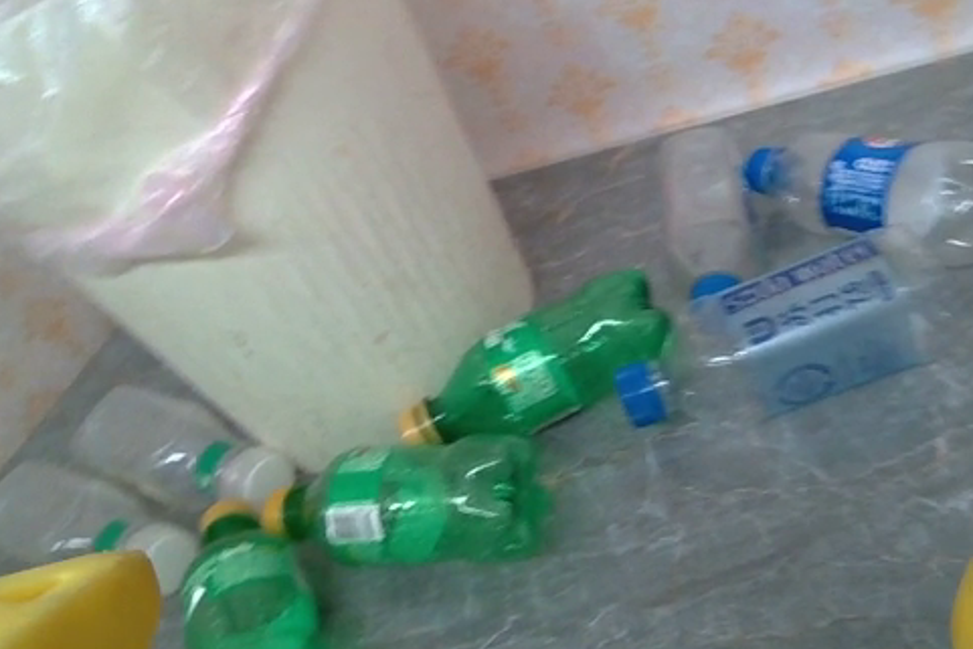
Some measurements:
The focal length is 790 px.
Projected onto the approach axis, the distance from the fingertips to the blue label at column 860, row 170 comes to 343 mm.
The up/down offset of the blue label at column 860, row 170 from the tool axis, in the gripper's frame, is 52 mm down.
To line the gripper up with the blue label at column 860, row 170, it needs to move 163 mm right.
